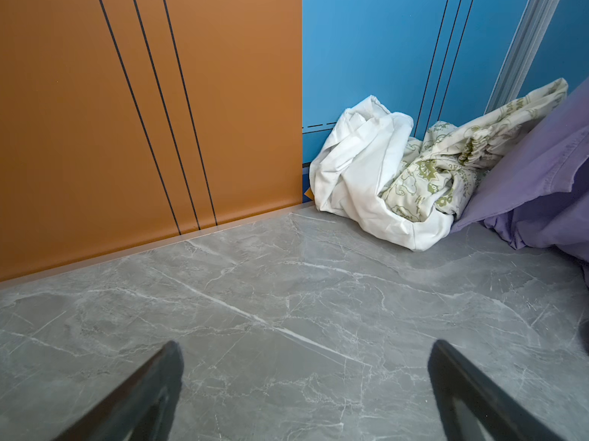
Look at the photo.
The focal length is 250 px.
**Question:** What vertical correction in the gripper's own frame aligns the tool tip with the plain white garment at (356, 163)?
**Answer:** 6.0 cm down.

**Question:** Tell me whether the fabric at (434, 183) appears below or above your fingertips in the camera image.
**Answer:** Above.

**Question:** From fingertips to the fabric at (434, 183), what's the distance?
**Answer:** Around 40.0 cm.

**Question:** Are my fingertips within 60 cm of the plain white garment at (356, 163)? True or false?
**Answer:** True.

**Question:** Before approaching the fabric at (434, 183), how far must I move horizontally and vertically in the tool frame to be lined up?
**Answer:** 21.3 cm right; 6.4 cm down.

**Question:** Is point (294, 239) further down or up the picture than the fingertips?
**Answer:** Up.

